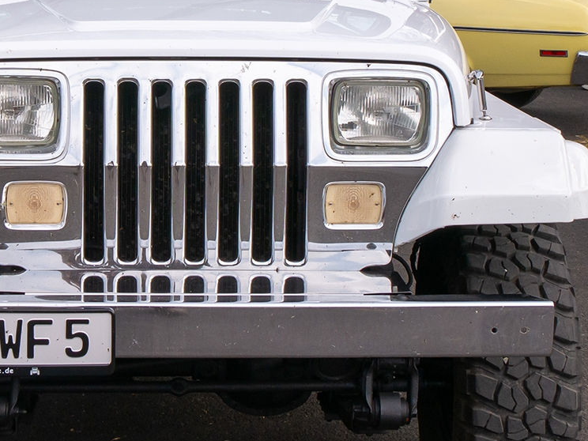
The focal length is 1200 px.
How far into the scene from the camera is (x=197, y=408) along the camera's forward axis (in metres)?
4.26

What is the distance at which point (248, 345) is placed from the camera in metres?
2.72

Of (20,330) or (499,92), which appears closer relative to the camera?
(20,330)

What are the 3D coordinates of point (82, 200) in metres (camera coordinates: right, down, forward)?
(-0.52, -0.05, 2.91)

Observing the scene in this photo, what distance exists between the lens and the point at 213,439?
401 cm

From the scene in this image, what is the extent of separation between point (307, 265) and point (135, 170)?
49 cm

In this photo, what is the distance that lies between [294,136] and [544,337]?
75cm

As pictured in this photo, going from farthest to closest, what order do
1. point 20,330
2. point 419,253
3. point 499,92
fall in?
point 499,92
point 419,253
point 20,330

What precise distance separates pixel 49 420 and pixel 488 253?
5.79 ft

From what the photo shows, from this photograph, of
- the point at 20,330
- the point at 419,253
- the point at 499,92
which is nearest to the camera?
the point at 20,330

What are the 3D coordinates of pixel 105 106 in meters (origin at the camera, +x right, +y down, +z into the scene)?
(-0.45, -0.27, 2.87)

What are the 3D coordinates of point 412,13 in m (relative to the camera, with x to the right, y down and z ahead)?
(0.35, -0.62, 3.62)

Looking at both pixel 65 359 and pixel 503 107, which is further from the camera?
pixel 503 107

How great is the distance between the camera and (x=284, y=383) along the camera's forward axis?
9.99 ft

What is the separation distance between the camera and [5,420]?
298 centimetres

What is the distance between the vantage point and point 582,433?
4141 millimetres

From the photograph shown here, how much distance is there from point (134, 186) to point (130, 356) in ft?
1.47

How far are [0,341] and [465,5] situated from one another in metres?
7.18

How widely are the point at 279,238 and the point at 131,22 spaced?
663 mm

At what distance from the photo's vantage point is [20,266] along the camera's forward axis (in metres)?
2.96

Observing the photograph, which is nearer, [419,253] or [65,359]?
[65,359]

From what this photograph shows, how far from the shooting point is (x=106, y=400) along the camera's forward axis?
14.2 ft

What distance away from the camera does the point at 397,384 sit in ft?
10.2
